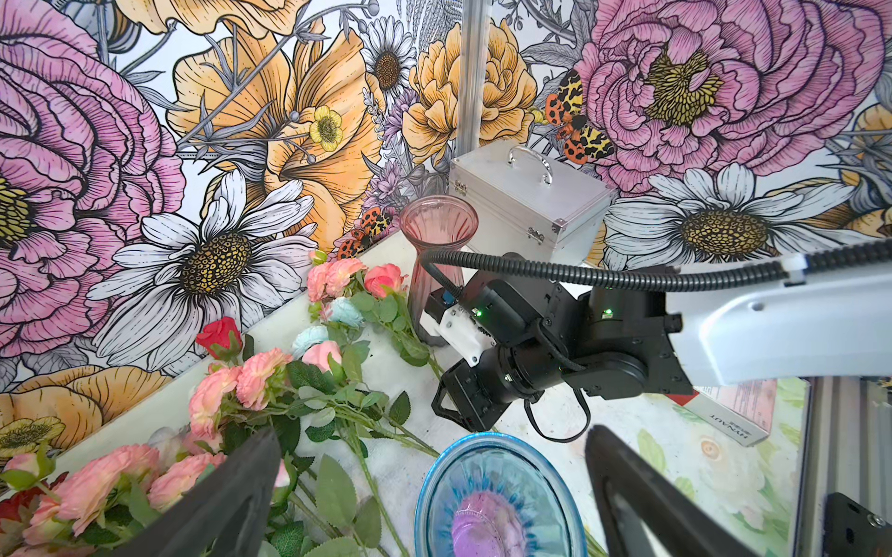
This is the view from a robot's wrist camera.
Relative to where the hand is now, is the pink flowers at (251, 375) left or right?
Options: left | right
left
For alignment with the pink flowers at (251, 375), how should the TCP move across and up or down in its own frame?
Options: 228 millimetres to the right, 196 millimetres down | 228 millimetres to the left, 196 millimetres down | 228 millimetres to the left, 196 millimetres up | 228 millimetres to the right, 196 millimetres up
228 millimetres to the left, 196 millimetres down
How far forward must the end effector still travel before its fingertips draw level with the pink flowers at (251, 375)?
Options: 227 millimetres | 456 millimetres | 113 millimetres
227 millimetres
